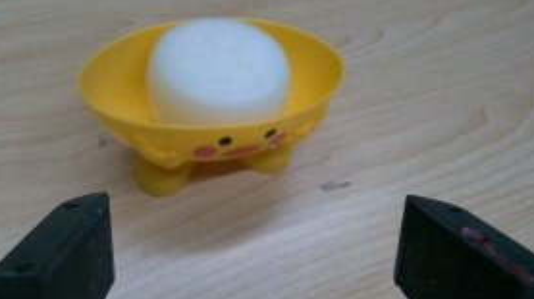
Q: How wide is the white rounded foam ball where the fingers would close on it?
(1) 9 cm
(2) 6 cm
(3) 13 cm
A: (2)
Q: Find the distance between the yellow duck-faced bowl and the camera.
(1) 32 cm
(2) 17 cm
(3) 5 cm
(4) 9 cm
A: (2)
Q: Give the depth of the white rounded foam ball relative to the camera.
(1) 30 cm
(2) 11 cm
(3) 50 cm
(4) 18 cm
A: (4)
